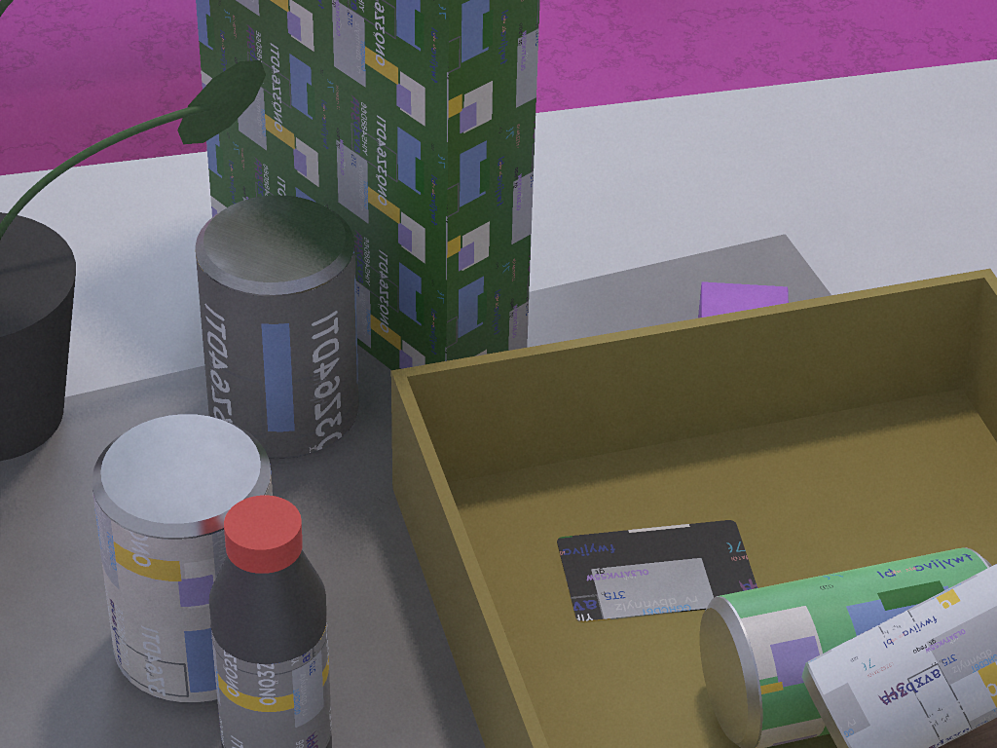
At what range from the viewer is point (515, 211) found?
3.677ft

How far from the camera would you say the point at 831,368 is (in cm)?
114.8

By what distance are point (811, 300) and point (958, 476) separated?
0.370ft

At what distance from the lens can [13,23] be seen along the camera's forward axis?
8.611 ft

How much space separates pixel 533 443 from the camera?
112.4cm

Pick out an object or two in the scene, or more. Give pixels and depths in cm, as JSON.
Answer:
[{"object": "can", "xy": [170, 543], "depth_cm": 95.2}]

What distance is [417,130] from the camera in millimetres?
1072

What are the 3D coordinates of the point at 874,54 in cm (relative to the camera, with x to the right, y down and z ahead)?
(41.9, -35.6, 261.4)

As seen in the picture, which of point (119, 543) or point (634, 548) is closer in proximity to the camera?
point (119, 543)

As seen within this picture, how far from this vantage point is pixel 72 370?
118.7 centimetres

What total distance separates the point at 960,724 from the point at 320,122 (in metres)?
0.43

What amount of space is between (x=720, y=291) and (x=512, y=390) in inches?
5.46

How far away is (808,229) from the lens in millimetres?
1287

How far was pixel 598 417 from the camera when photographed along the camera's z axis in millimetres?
1125

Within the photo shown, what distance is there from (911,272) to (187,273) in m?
0.39

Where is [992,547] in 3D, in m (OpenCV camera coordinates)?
(0.231, 0.081, 1.100)

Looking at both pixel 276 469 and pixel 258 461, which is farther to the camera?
pixel 276 469

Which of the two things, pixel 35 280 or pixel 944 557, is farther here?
pixel 35 280
